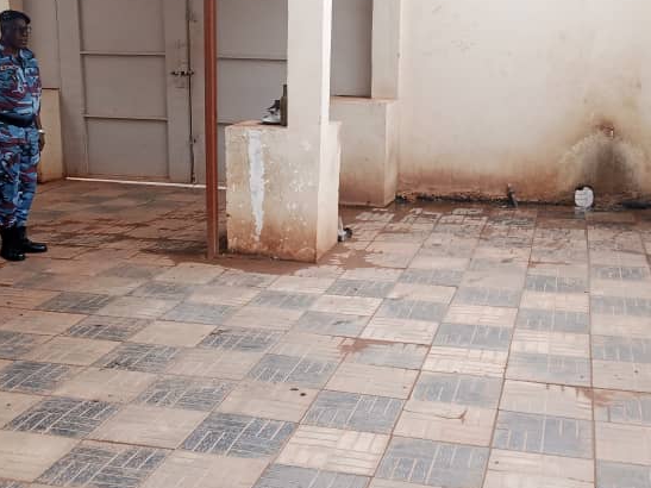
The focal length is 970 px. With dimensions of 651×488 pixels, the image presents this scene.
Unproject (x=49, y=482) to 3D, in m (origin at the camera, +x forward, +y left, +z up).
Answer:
(3.70, 1.07, -0.92)

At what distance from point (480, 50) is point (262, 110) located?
7.31ft

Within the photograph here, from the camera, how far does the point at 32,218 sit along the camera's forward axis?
841cm

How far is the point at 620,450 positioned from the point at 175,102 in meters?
6.82

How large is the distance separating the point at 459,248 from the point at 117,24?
177 inches

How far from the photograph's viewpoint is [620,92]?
889 cm

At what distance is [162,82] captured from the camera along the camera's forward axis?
986cm

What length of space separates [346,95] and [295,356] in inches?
191

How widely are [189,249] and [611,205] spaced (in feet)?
13.3

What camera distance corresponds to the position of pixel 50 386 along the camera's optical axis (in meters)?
4.66

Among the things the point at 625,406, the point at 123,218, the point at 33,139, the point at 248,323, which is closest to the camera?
the point at 625,406

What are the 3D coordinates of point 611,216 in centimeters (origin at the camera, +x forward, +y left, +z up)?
(880, -257, 25)

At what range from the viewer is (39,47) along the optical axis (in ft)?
32.8

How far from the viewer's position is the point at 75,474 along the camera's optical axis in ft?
12.4

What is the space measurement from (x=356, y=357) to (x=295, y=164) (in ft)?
7.20

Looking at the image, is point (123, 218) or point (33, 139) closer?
point (33, 139)

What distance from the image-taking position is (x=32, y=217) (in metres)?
8.47

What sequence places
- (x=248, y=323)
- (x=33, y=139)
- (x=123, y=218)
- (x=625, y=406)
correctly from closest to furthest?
(x=625, y=406), (x=248, y=323), (x=33, y=139), (x=123, y=218)

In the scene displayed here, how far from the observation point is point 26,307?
5.90 metres

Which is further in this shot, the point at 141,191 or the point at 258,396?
the point at 141,191

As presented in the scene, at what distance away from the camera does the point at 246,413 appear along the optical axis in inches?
172

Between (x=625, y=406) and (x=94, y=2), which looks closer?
(x=625, y=406)

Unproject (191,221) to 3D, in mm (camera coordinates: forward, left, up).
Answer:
(8367, 1172, 192)
